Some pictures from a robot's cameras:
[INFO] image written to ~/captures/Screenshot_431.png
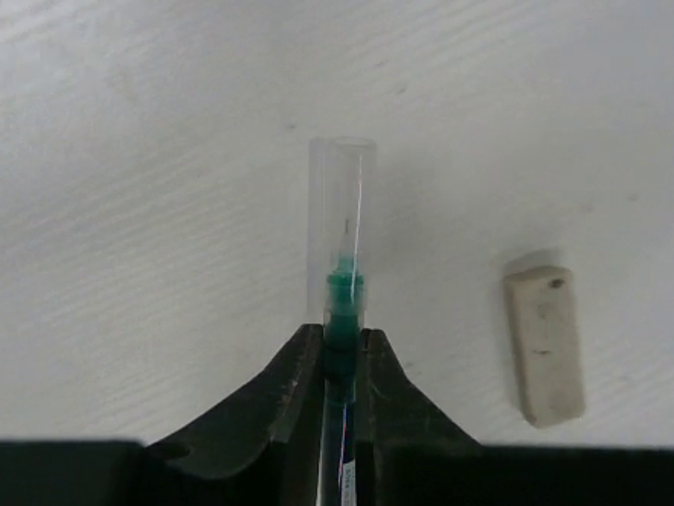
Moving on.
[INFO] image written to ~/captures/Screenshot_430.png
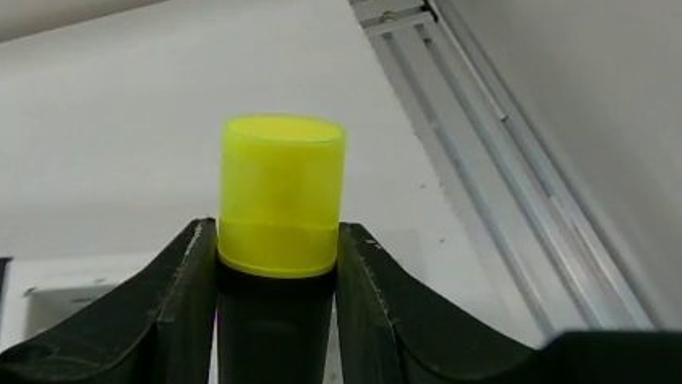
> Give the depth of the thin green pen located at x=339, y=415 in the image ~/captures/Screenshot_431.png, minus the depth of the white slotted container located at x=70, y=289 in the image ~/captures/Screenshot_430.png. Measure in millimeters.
-134
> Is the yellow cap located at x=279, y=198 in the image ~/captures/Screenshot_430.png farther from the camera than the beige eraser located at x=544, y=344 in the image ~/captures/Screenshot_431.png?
no
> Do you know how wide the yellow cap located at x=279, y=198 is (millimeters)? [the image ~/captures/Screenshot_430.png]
25
